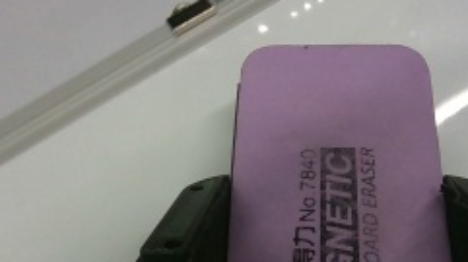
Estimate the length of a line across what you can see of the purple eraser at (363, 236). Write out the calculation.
Actual span ≈ 4.5 cm
Edge pixels: (230, 236), (447, 236)
Span in pixels = 447 - 230 = 217 px
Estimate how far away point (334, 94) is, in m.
0.099
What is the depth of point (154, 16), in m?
0.177
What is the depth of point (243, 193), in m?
0.091
